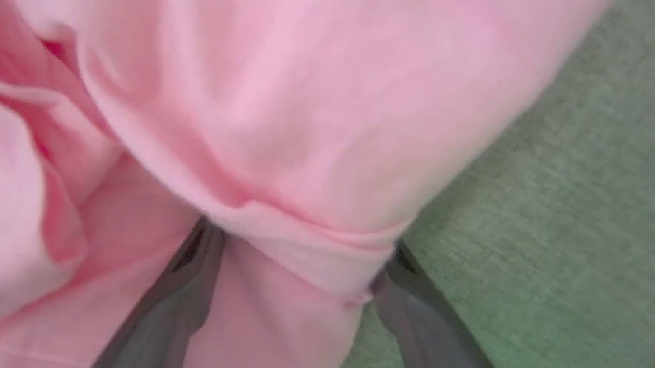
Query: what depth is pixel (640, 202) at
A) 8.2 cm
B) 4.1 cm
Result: A) 8.2 cm
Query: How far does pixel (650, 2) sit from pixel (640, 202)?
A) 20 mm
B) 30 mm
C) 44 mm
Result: C) 44 mm
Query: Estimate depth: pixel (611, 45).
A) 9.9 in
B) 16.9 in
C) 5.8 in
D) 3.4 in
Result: D) 3.4 in
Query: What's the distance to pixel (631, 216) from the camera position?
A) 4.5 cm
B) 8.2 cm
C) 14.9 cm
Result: B) 8.2 cm
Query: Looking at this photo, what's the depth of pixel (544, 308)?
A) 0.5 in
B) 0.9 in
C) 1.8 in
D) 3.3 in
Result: D) 3.3 in
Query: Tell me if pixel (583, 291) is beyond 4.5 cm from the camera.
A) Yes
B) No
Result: A) Yes
